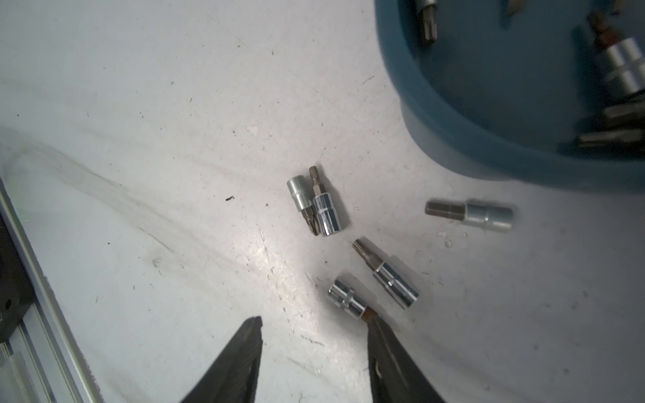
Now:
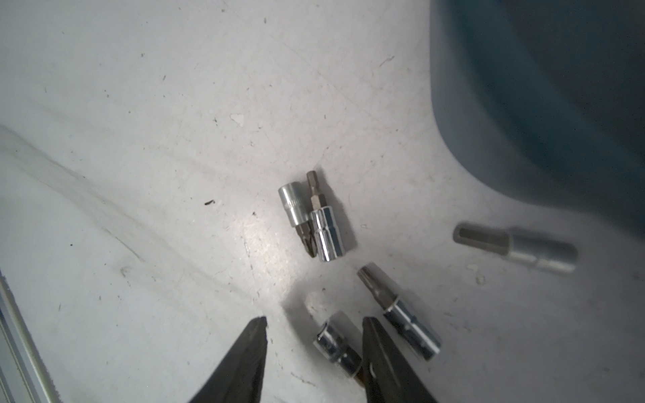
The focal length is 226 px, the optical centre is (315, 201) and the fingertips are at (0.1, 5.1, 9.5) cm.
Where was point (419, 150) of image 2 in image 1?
[396, 146]
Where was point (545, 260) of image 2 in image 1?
[491, 221]
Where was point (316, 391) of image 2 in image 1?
[323, 349]
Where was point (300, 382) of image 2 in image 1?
[309, 342]
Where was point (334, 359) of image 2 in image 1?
[344, 305]
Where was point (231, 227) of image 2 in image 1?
[248, 217]
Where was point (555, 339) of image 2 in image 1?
[507, 285]
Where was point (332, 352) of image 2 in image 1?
[341, 300]
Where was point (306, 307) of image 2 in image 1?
[312, 278]
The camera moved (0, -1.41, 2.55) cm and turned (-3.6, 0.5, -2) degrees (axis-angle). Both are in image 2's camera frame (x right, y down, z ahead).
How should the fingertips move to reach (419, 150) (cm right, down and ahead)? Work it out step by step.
Same point in image 1: (396, 146)
Lens distortion: small
Without the rotation = (396, 146) rotated by (3.6, -0.5, 2) degrees = (397, 134)
Parallax in x = 397 − 419 = -22 px
Pixels from centre = 397 − 315 = 82 px
Depth = (focal length × move right − pixels from centre × move ahead) / parallax = (226 × 0 − 82 × 2.55) / (-22) = (0 − 209.1) / (-22) = -209.1 / (-22) = 9.5 cm
Right of the camera = (x − centre x) × depth / focal length = (419 − 315) × 9.5 / 226 = 4.4 cm
Down from the camera = (y − centre y) × depth / focal length = (150 − 201) × 9.5 / 226 = -2.1 cm
Offset = (right, down, depth) − fingertips = (4.4, -2.1, 9.5) − (0.1, 5.1, 9.5) = (4.3, -7.2, 0.0) cm
Would closing now pinch that exact spot? no
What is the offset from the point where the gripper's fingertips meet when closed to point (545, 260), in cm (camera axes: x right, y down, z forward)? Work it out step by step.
Same point in image 1: (491, 221)
Lens distortion: small
Without the rotation = (491, 221) rotated by (3.6, -0.5, 2) degrees = (487, 213)
Parallax in x = 487 − 545 = -58 px
Pixels from centre = 487 − 315 = 172 px
Depth = (focal length × move right − pixels from centre × move ahead) / parallax = (226 × 0 − 172 × 2.55) / (-58) = (0 − 438.6) / (-58) = -438.6 / (-58) = 7.6 cm
Right of the camera = (x − centre x) × depth / focal length = (545 − 315) × 7.6 / 226 = 7.7 cm
Down from the camera = (y − centre y) × depth / focal length = (260 − 201) × 7.6 / 226 = 2.0 cm
Offset = (right, down, depth) − fingertips = (7.7, 2.0, 7.6) − (0.1, 5.1, 9.5) = (7.6, -3.1, -1.9) cm
Would closing now pinch that exact spot? no
